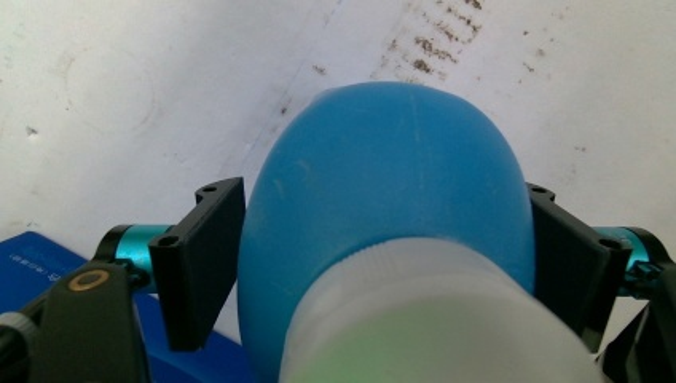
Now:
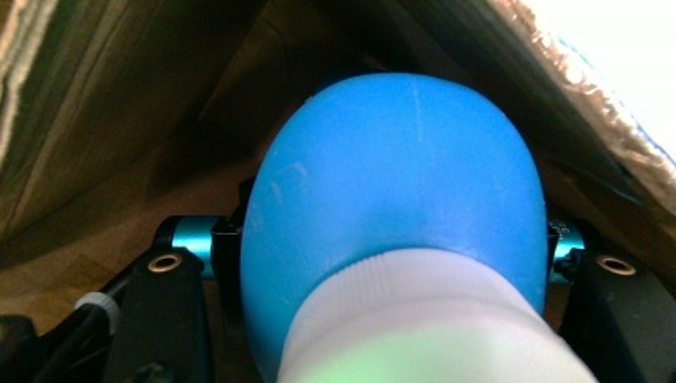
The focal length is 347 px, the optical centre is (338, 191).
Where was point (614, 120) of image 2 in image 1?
out of view
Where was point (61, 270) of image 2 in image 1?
out of view
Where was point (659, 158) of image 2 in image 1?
out of view
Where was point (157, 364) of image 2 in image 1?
on the gripper
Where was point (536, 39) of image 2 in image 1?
out of view
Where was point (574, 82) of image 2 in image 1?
out of view
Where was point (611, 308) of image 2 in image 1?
on the gripper
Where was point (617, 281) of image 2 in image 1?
on the gripper
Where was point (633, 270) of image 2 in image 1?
out of view
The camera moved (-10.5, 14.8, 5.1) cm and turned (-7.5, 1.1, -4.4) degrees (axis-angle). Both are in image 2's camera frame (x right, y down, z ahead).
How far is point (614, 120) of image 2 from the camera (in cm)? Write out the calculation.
Same point in image 1: out of view, so can't triangulate
Estimated depth ≈ 5.0 cm
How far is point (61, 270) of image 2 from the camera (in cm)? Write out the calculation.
Same point in image 1: out of view, so can't triangulate
Estimated depth ≈ 7.6 cm
